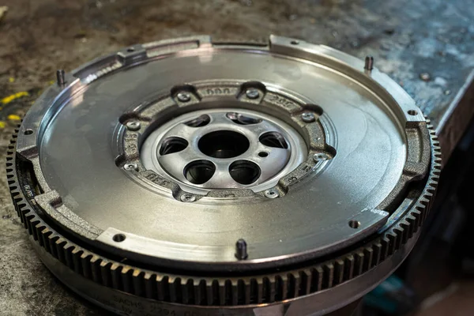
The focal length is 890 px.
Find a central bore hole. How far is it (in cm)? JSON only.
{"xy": [223, 144], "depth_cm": 59.1}
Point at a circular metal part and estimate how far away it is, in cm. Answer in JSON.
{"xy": [223, 149], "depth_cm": 59.6}
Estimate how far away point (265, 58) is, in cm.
63.2
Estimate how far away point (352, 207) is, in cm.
49.5
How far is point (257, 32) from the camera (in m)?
0.732
